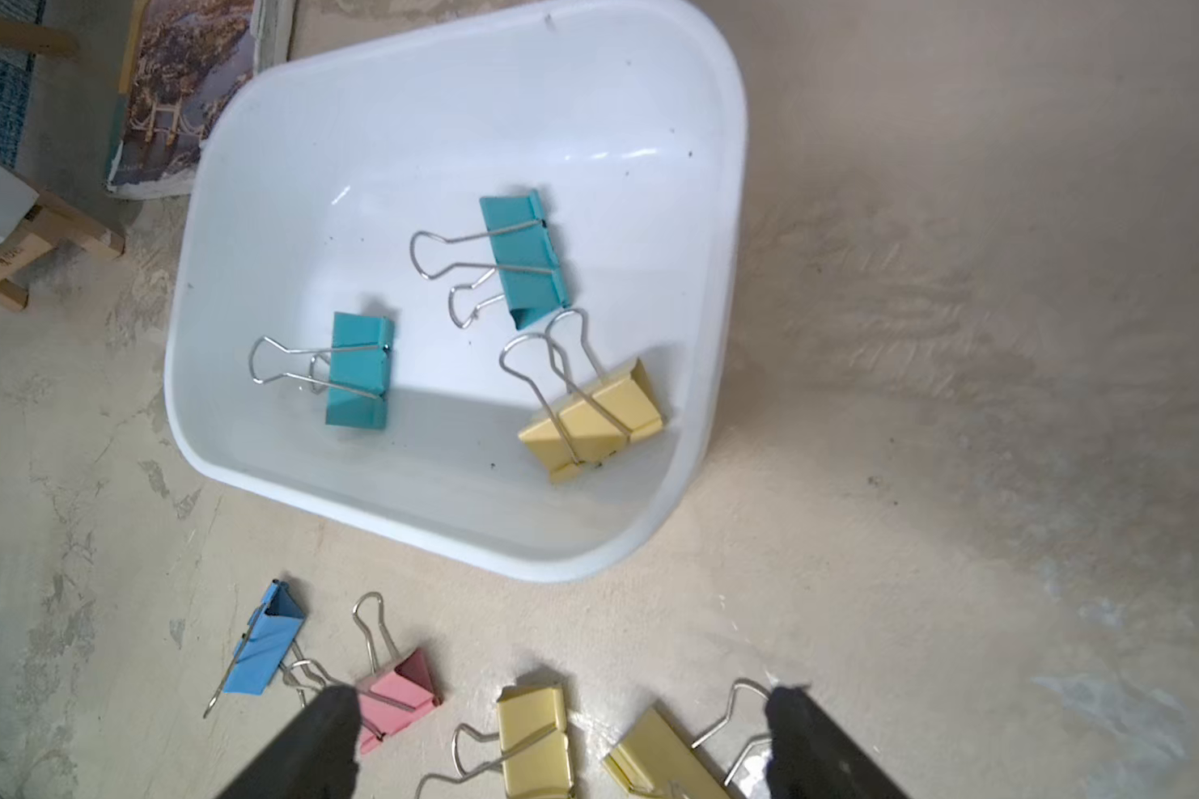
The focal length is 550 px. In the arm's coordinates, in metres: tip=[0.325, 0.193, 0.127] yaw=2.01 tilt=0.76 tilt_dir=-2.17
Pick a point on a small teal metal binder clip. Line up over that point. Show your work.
Small teal metal binder clip: pixel (535, 294)
Going straight down, the gripper lands at: (706, 617)
Offset right in the picture ≈ -0.061 m
Offset up in the picture ≈ 0.118 m
Picture right, in the arm's axes = (cos(yaw), sin(yaw)) = (cos(2.01), sin(2.01)) = (-0.425, 0.905)
Picture up, in the arm's axes = (-sin(yaw), cos(yaw)) = (-0.905, -0.425)
Move = offset right × picture right + offset up × picture up = -0.061 × (-0.425, 0.905) + 0.118 × (-0.905, -0.425) = (-0.081, -0.105) m
Goal = tip + move = (0.325, 0.193) + (-0.081, -0.105) = (0.244, 0.088) m
Length of the move = √((-0.081)² + (-0.105)²) = 0.133 m
Already lined up (within 0.02 m)? 0.133 ≥ 0.02, so no
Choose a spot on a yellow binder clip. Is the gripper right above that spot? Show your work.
Yellow binder clip: pixel (605, 416)
Going straight down, the gripper lands at: (706, 617)
Offset right in the picture ≈ -0.029 m
Offset up in the picture ≈ 0.068 m
Picture right, in the arm's axes = (cos(yaw), sin(yaw)) = (cos(2.01), sin(2.01)) = (-0.425, 0.905)
Picture up, in the arm's axes = (-sin(yaw), cos(yaw)) = (-0.905, -0.425)
Move = offset right × picture right + offset up × picture up = -0.029 × (-0.425, 0.905) + 0.068 × (-0.905, -0.425) = (-0.049, -0.055) m
Goal = tip + move = (0.325, 0.193) + (-0.049, -0.055) = (0.276, 0.138) m
Length of the move = √((-0.049)² + (-0.055)²) = 0.074 m
Lined up (within 0.02 m)? 0.074 ≥ 0.02, so no
